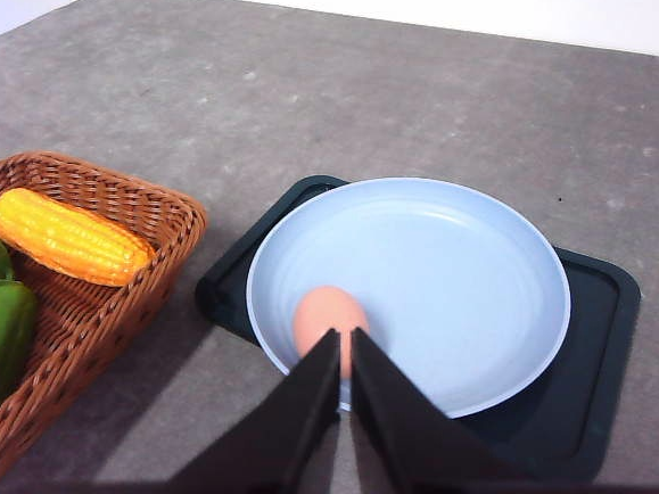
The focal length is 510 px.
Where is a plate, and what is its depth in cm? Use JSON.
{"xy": [459, 283], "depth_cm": 34.6}
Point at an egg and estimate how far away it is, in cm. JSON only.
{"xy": [327, 306], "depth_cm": 29.4}
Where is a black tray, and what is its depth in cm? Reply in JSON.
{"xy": [550, 430], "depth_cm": 27.4}
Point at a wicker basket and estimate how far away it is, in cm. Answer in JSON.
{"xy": [89, 322], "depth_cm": 27.4}
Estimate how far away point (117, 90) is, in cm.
59.5
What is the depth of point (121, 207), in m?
0.372
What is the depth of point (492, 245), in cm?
36.2
